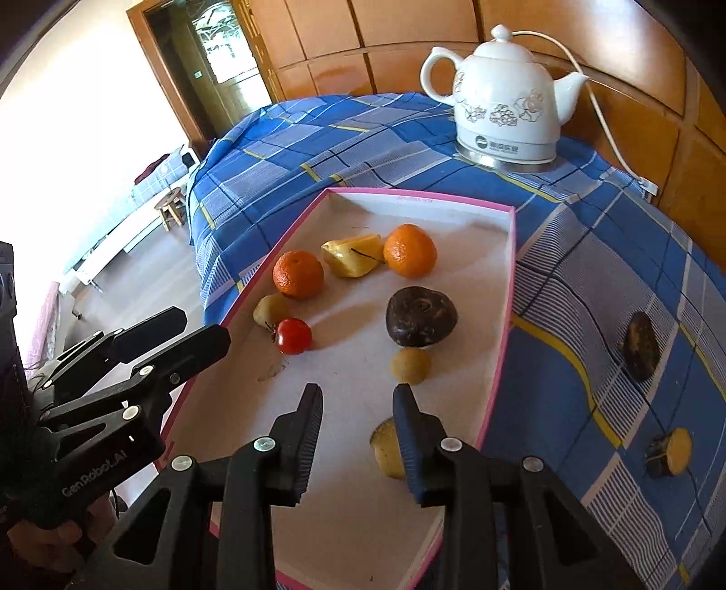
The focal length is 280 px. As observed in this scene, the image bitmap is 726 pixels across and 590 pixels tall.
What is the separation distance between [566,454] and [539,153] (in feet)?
1.077

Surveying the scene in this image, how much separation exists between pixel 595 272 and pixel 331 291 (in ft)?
0.756

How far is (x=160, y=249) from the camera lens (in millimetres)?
1505

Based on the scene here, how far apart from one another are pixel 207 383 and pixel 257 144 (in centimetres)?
61.8

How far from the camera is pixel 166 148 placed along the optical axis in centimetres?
168.3

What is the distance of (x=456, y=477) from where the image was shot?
64mm

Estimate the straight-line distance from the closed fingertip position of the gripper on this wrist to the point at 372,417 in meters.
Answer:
0.041

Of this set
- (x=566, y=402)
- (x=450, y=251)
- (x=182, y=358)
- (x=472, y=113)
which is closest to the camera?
(x=182, y=358)

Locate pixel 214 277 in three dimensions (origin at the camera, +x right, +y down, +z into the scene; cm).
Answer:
(-14.5, -4.0, 25.7)

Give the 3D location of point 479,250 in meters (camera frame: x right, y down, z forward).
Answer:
(0.101, -0.055, 0.212)

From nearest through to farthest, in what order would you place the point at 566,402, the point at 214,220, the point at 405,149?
the point at 566,402
the point at 405,149
the point at 214,220

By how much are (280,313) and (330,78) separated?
3.174ft

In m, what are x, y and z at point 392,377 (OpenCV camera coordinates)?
(0.022, 0.038, 0.172)

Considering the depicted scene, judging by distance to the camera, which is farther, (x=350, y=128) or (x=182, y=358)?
(x=350, y=128)

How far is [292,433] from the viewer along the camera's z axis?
0.275 ft

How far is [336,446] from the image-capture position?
0.512 feet

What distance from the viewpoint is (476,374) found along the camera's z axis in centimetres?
15.9

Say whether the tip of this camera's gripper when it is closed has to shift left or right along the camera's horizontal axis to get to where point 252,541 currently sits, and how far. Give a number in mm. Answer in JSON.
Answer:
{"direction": "left", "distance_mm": 24}

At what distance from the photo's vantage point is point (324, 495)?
0.140 meters

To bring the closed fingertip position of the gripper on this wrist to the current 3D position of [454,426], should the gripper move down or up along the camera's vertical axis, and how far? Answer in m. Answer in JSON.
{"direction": "down", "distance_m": 0.027}

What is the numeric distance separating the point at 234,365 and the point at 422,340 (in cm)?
14.5

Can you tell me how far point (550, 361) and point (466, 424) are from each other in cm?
6.5

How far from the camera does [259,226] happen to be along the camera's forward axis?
0.890 ft

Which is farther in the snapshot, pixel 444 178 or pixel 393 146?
pixel 393 146

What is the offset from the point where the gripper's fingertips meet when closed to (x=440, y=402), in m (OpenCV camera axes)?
(0.048, 0.014, 0.027)

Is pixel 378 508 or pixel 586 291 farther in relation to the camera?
pixel 586 291

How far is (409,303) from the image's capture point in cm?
17.2
